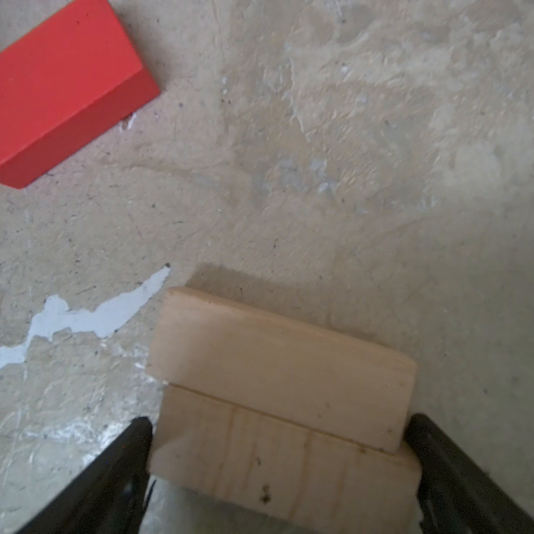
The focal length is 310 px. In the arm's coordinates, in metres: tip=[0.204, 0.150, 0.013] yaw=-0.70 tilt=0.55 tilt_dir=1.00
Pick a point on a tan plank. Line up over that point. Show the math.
Tan plank: at (298, 474)
Where the gripper would land: (274, 435)
Offset right in the image ≈ 0.007 m
Offset up in the image ≈ -0.004 m
Image right, in the arm's axes = (cos(yaw), sin(yaw)) = (cos(-0.70), sin(-0.70)) = (0.765, -0.644)
Image up, in the arm's axes = (-sin(yaw), cos(yaw)) = (0.644, 0.765)
Move = offset right × image right + offset up × image up = 0.007 × (0.765, -0.644) + (-0.004) × (0.644, 0.765) = (0.003, -0.008) m
New position = tip + move = (0.204, 0.150) + (0.003, -0.008) = (0.207, 0.142) m
Length of the move = √(0.003² + (-0.008)²) = 0.009 m
Lined up before moving (within 0.02 m)? 0.009 < 0.02, so yes
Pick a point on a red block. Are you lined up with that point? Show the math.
Red block: at (69, 78)
Where the gripper would land: (274, 435)
Offset right in the image ≈ -0.064 m
Offset up in the image ≈ 0.103 m
Image right, in the arm's axes = (cos(yaw), sin(yaw)) = (cos(-0.70), sin(-0.70)) = (0.765, -0.644)
Image up, in the arm's axes = (-sin(yaw), cos(yaw)) = (0.644, 0.765)
Move = offset right × image right + offset up × image up = -0.064 × (0.765, -0.644) + 0.103 × (0.644, 0.765) = (0.017, 0.120) m
New position = tip + move = (0.204, 0.150) + (0.017, 0.120) = (0.221, 0.270) m
Length of the move = √(0.017² + 0.120²) = 0.121 m
Lined up (within 0.02 m)? 0.121 ≥ 0.02, so no
